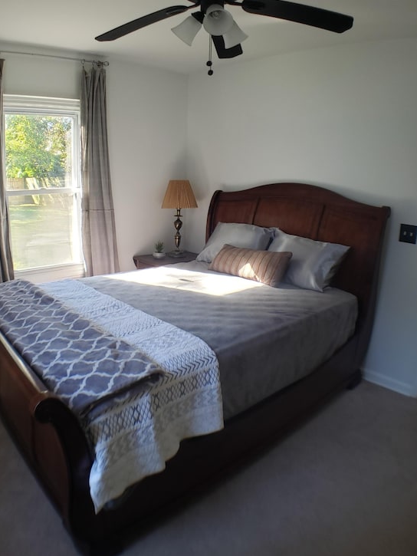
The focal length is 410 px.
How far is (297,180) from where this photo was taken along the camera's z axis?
3.49 meters

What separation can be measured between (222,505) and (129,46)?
3.25 metres

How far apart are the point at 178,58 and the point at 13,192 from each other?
5.98 ft

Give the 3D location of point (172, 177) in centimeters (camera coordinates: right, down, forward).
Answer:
(-39, -107, 440)

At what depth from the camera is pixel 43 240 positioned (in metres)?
3.71

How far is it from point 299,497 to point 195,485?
54cm

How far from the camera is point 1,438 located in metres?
2.37

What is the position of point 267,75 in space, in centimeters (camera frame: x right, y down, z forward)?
(50, -172, 356)

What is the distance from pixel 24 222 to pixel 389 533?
3413 mm

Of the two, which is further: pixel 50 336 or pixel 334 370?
pixel 334 370

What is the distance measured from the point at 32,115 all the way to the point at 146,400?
2.86 meters

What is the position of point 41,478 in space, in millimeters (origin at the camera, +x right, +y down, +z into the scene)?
(-786, 939, 1870)

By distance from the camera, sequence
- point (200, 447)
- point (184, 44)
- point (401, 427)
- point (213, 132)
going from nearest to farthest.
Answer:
point (200, 447) → point (401, 427) → point (184, 44) → point (213, 132)

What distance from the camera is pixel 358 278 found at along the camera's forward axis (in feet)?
9.98

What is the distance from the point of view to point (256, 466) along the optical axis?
2247 millimetres

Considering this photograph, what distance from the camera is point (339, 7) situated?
2.21 meters

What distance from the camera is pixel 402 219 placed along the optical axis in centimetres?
294

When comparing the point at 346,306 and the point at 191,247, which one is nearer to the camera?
the point at 346,306

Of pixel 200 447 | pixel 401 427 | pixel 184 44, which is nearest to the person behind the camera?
pixel 200 447

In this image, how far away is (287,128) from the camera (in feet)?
11.5

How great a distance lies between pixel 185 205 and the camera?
4.09 meters

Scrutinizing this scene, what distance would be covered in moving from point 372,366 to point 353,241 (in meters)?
0.99

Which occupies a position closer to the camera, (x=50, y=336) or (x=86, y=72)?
(x=50, y=336)
